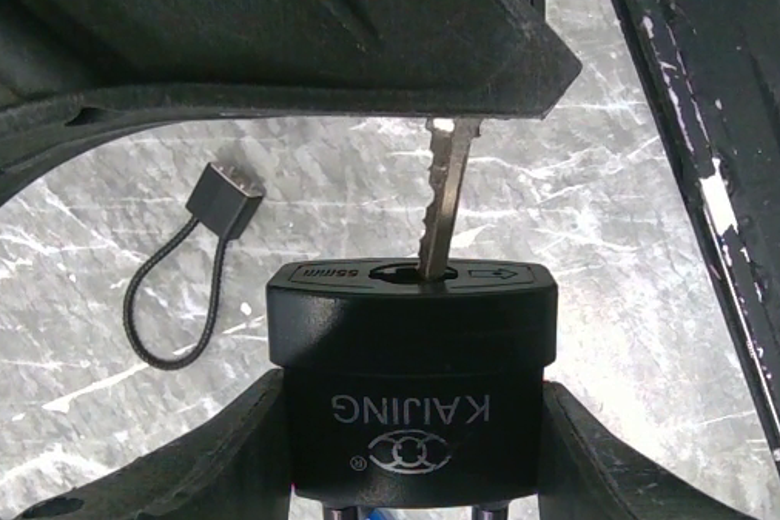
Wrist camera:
From this vantage point, how far off is the key @ (457,131), in mm?
~126 millimeters
How much jaw opening does the black padlock @ (415,357) require, in mm?
~51 millimeters
Work out how far the black padlock @ (415,357) is from the camera's viewpoint. Report lengths in mm.
~125 millimeters
